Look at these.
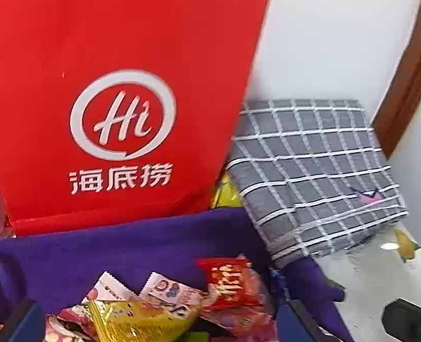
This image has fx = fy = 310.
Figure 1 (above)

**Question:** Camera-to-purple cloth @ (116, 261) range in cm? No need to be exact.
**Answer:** 30 cm.

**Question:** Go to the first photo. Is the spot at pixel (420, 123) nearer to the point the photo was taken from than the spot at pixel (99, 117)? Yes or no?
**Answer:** No.

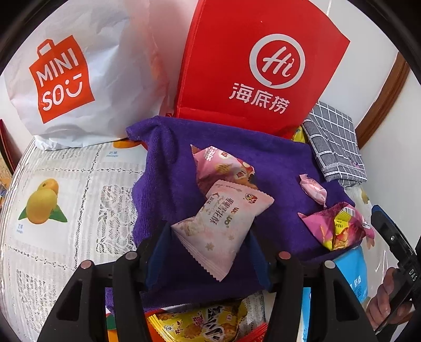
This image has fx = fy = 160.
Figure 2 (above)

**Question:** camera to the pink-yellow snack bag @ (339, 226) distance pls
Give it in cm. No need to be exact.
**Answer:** 14 cm.

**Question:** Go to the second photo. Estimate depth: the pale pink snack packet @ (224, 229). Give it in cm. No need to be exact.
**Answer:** 10 cm.

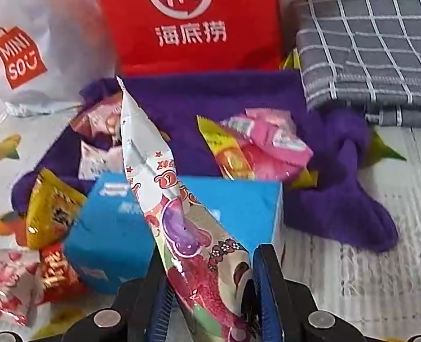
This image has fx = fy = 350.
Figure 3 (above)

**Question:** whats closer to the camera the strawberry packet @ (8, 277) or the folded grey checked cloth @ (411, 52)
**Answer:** The strawberry packet.

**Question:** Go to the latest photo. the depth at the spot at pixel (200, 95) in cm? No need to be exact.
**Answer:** 45 cm.

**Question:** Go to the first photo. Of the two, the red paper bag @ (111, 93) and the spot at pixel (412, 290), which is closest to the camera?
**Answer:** The red paper bag @ (111, 93).

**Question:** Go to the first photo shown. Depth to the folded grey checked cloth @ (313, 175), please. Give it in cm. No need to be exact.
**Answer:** 42 cm.

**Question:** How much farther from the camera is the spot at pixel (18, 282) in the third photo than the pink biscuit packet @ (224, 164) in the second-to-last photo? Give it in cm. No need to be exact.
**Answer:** 12 cm.

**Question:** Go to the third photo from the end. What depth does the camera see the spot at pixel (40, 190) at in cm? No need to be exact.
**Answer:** 25 cm.

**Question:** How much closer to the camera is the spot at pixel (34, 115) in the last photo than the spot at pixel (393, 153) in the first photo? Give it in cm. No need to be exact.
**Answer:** 10 cm.

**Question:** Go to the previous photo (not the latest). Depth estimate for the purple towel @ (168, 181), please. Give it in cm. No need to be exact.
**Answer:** 18 cm.

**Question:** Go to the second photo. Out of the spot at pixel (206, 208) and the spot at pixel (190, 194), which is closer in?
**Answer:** The spot at pixel (206, 208).

